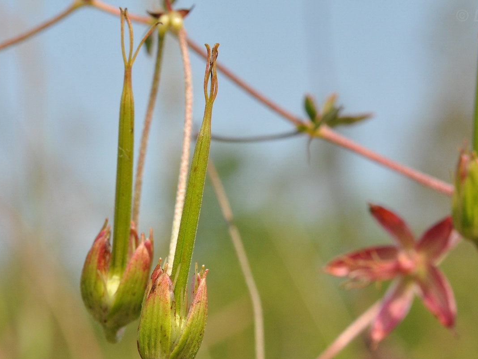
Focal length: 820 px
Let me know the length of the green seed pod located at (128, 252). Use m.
0.03 meters
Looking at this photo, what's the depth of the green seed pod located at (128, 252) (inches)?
3 inches
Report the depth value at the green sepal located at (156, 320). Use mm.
62 millimeters
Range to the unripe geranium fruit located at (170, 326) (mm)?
62 millimeters
